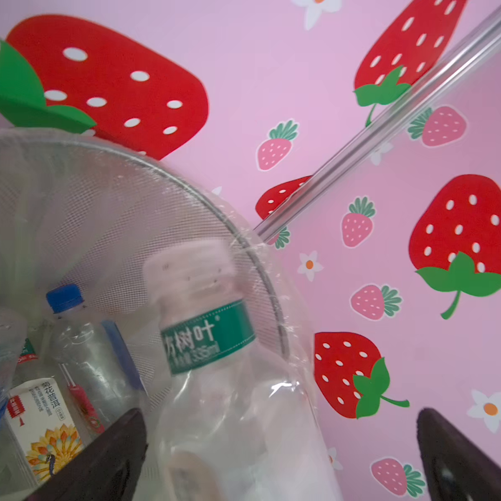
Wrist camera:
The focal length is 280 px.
Question: If someone wants the gripper to touch the peacock-label bottle at x=42, y=429, which way, left or right, should they move it in the camera's view?
1) right
2) left
Answer: 2) left

Question: In the camera's view, which way, left or right, should the blue-capped bottle at x=76, y=342 be pushed to move it toward the gripper?
1) left
2) right
Answer: 2) right

Question: Which side of centre, left or right, is the only one the blue-capped bottle at x=76, y=342 is absent from?
1) right
2) left
Answer: 1) right

